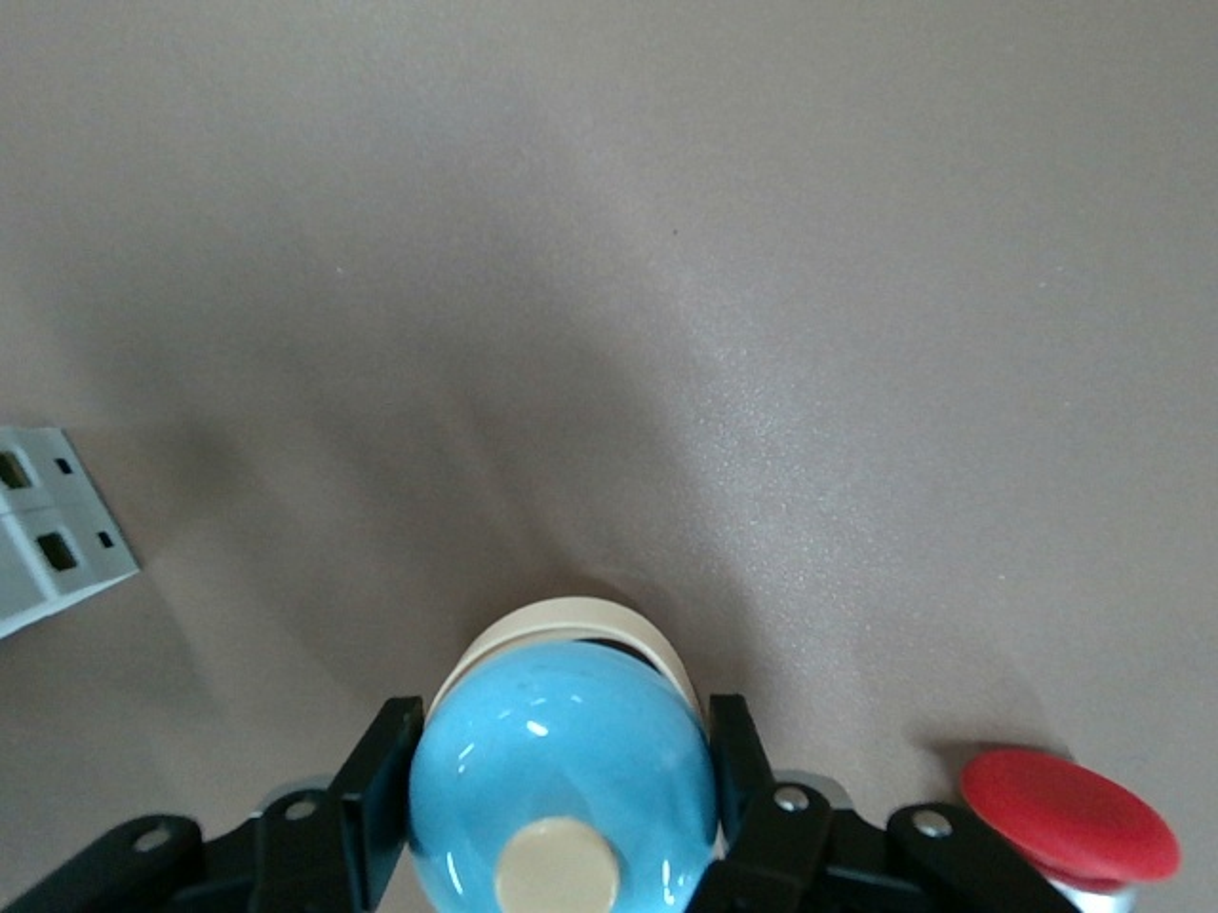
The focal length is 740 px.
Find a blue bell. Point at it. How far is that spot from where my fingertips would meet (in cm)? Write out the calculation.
Where the fingertips would meet: pixel (565, 727), depth ~ 16.4 cm
Blue bell: pixel (558, 759), depth ~ 12.0 cm
Ahead = object depth - fingertip depth = 12.0 - 16.4 = -4.4 cm
Right of the fingertips ~ 0.2 cm
Down from the fingertips ~ -1.1 cm
Distance = sqrt(ahead**2 + right**2 + down**2) = sqrt((-4.4)**2 + 0.2**2 + (-1.1)**2) = 4.5 cm
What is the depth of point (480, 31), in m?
0.151
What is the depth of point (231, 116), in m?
0.150
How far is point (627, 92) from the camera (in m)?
0.153
